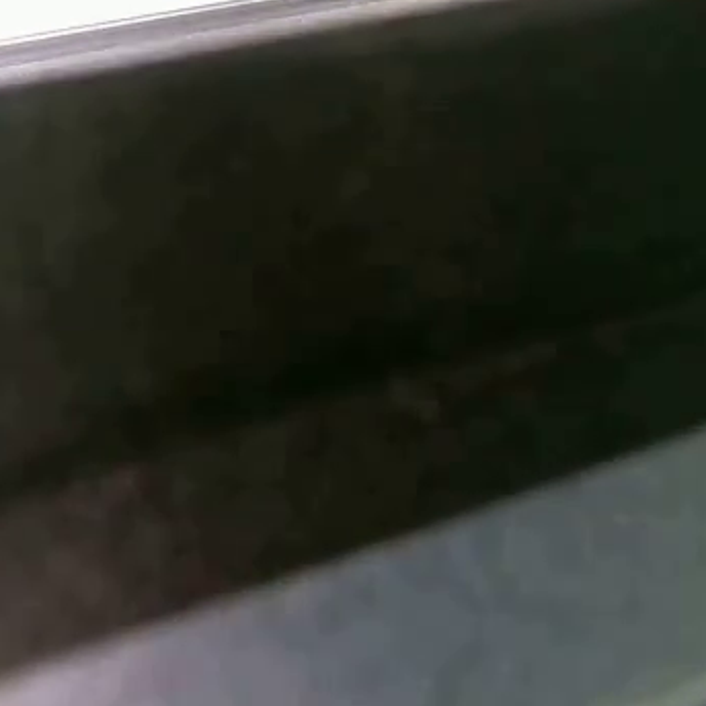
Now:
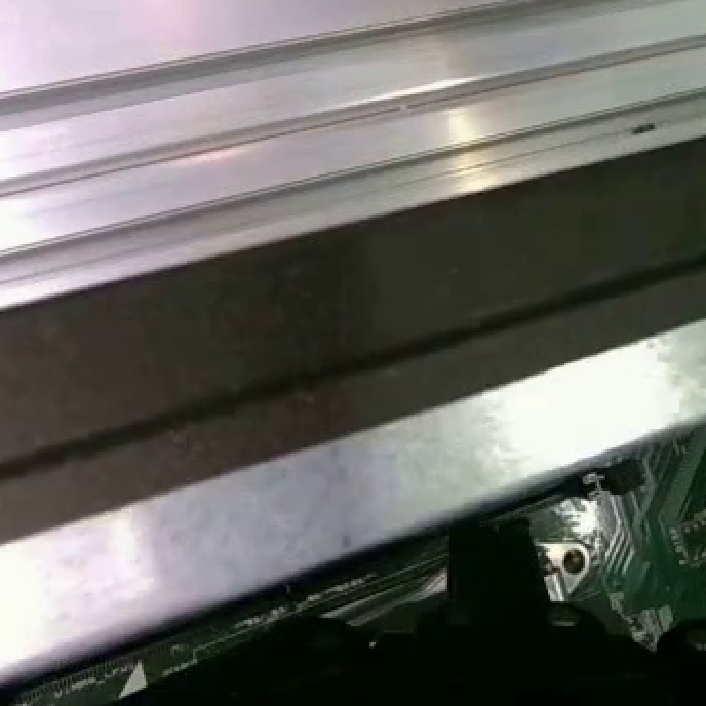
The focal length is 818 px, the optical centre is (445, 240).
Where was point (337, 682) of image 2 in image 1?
on the gripper
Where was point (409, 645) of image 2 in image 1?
on the gripper
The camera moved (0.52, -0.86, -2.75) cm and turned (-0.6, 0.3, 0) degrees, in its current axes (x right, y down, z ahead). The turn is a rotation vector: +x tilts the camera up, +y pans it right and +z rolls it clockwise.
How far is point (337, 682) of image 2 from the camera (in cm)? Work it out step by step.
In image 1: it moves with the camera, so can't triangulate
Estimated depth: about 9.3 cm
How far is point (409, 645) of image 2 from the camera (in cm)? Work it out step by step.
In image 1: it moves with the camera, so can't triangulate
Estimated depth: about 10.4 cm
